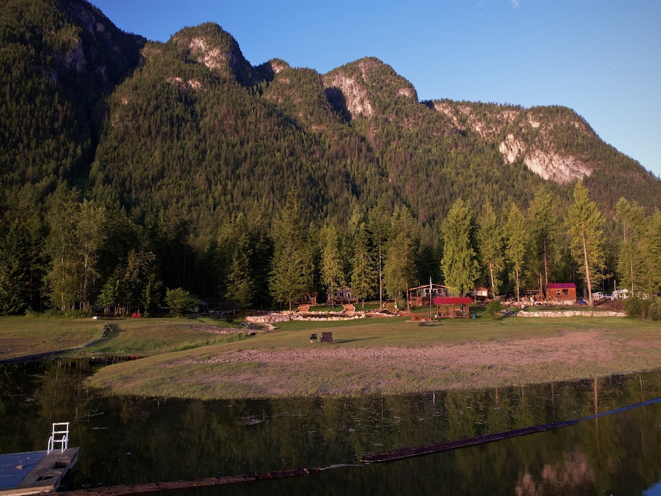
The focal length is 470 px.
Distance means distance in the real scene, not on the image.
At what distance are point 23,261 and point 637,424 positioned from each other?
3017 inches

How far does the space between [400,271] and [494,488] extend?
211 ft

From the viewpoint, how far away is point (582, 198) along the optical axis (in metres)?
69.1

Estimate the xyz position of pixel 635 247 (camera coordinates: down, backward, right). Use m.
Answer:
(-0.02, -79.26, 51.57)

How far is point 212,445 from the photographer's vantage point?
16.4m

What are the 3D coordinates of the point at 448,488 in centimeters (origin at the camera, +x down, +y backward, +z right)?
(653, -1275, 321)

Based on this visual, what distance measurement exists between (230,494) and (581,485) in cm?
956

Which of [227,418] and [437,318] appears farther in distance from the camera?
[437,318]

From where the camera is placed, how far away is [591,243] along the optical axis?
68.9 meters

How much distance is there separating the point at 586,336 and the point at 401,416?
28.3 meters

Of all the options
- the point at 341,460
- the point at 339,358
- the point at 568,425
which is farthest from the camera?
the point at 339,358

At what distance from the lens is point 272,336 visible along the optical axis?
46.7m

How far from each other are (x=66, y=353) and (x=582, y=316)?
186 ft

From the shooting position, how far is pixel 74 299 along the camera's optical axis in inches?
2558

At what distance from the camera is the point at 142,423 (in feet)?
62.3

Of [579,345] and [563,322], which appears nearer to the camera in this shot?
[579,345]

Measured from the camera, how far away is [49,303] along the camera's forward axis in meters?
69.7

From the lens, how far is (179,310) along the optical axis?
72.9 metres

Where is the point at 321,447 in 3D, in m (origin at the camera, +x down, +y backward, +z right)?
(6.71, -15.86, -0.31)

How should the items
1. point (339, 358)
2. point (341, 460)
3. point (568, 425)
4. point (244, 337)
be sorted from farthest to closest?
point (244, 337) > point (339, 358) > point (568, 425) > point (341, 460)

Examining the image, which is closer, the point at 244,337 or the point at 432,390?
the point at 432,390

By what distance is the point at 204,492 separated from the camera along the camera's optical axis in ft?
41.6

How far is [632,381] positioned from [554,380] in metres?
4.64
